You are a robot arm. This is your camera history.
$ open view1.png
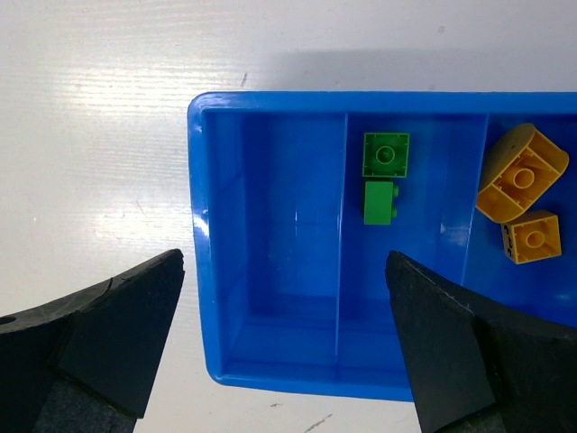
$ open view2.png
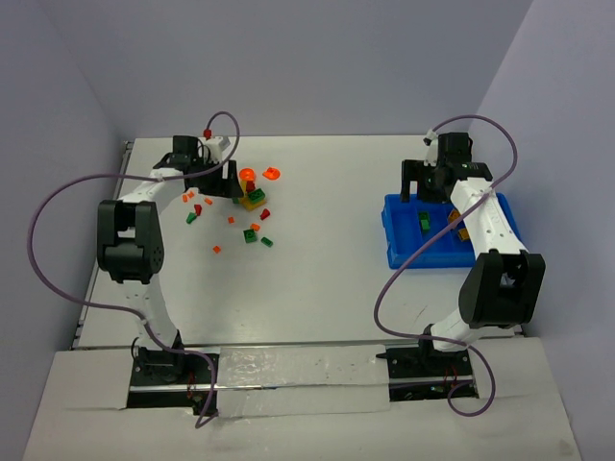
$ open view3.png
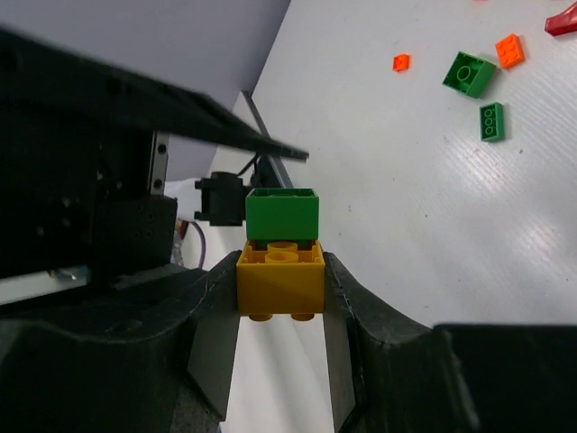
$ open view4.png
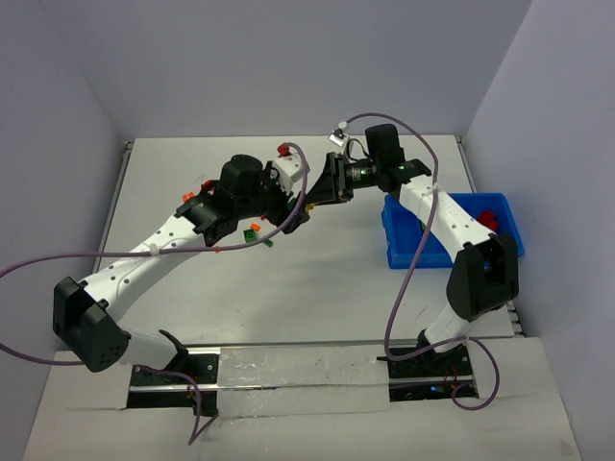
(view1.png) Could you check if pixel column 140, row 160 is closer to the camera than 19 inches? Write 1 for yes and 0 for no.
1
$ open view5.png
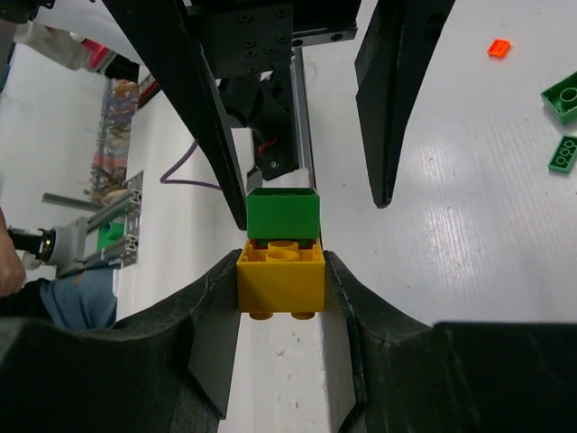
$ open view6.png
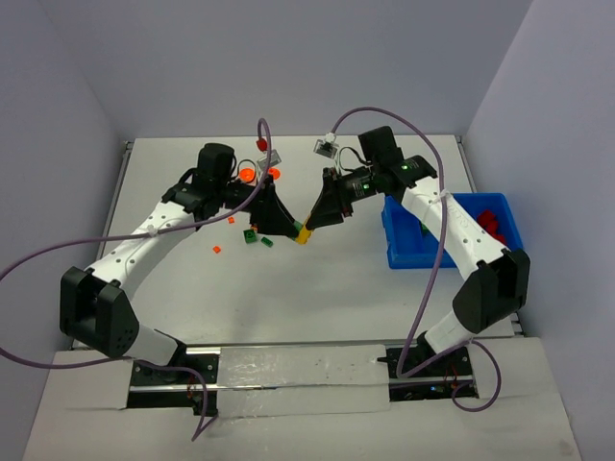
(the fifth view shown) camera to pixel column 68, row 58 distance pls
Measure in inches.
Somewhere near 50.3 inches.
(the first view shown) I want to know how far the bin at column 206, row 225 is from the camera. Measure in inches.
About 8.7 inches.
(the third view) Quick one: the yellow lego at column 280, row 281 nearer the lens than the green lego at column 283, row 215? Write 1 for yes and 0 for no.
1
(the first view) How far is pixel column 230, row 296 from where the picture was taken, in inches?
Roughly 10.5 inches.
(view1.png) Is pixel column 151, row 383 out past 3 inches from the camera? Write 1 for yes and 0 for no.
1
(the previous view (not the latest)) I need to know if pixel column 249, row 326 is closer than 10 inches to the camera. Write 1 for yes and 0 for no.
0
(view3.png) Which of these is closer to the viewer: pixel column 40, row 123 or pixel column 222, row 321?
That's pixel column 222, row 321.
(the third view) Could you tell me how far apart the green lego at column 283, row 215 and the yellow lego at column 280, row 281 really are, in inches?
Straight line: 1.4 inches.
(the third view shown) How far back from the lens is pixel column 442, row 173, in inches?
Its depth is about 14.4 inches.
